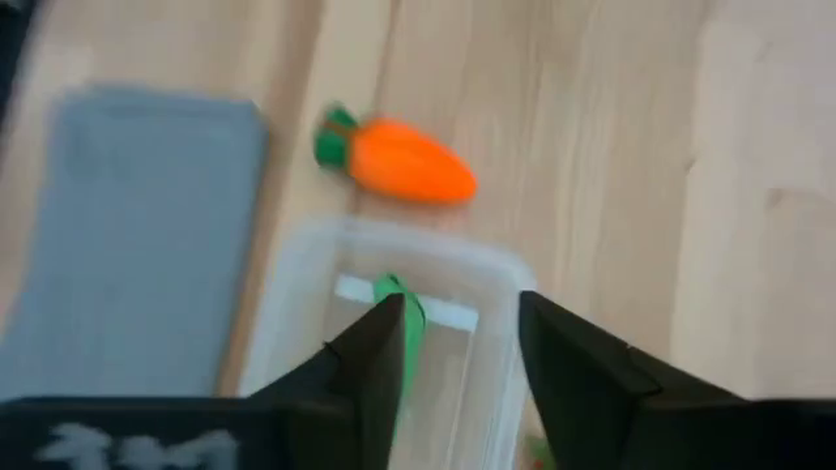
As seen in the photo, from the gripper the green elongated toy pod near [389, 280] is off to the left.
In image terms, the vertical direction the green elongated toy pod must move to reach the carrot is up.
The sideways direction that takes the gripper away from the carrot is right.
